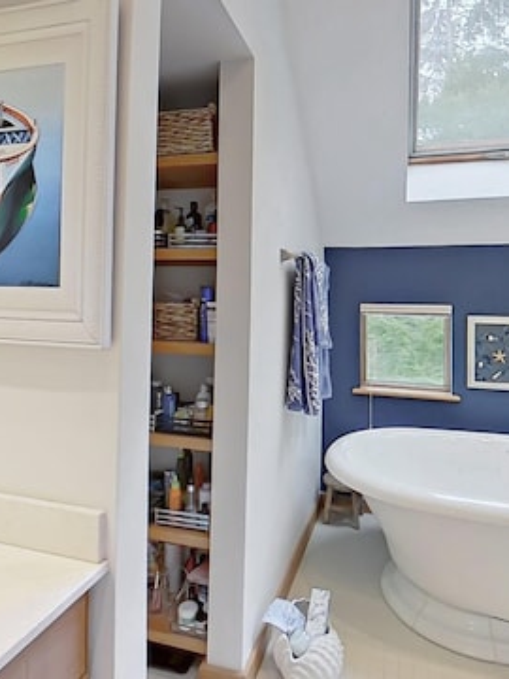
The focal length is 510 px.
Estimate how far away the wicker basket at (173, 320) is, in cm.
193.2
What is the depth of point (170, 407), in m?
1.982
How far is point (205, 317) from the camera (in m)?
1.910
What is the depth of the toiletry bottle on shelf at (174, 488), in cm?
196.3
